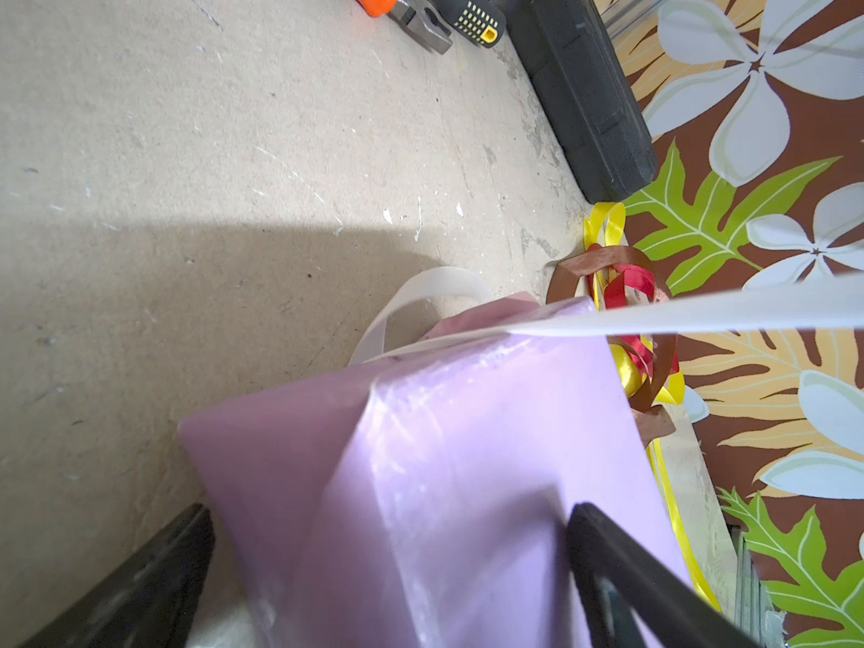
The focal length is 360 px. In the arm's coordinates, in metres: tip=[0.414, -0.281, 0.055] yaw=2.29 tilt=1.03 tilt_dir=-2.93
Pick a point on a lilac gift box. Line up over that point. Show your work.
Lilac gift box: at (467, 484)
Spot straight below the gripper: (394, 526)
Gap right in the image ≈ -0.005 m (as if seen from straight overhead; perspective puts the point's pixel right of the landing spot)
Gap up in the image ≈ 0.010 m
Image right, in the arm's axes = (cos(yaw), sin(yaw)) = (cos(2.29), sin(2.29)) = (-0.659, 0.752)
Image up, in the arm's axes = (-sin(yaw), cos(yaw)) = (-0.752, -0.659)
Move = gap right × image right + gap up × image up = -0.005 × (-0.659, 0.752) + 0.010 × (-0.752, -0.659) = (-0.004, -0.010) m
Target = tip + move = (0.414, -0.281) + (-0.004, -0.010) = (0.410, -0.291) m
Distance to move = √((-0.004)² + (-0.010)²) = 0.011 m
Lined up before moving (within 0.02 m)? 0.011 < 0.02, so yes
